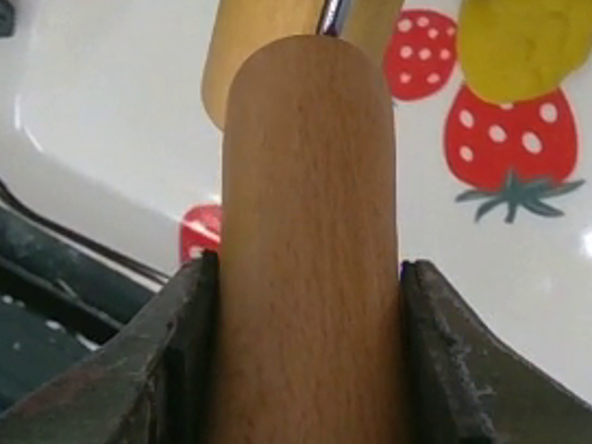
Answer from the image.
Input: Where along the depth axis is point (18, 118), counting from the camera?
A. 37.4 cm
B. 23.6 cm
C. 59.1 cm
Output: A.
Input: Camera distance of point (220, 51)?
A. 11.8 cm
B. 19.8 cm
Output: B.
Input: What distance separates point (466, 403) from the camera?
A. 4.7 cm
B. 9.0 cm
Output: B.
Input: What's the length of the vector from point (9, 5) to point (18, 118)?
A. 38.3 cm
B. 9.8 cm
C. 19.3 cm
D. 4.9 cm
Output: D.
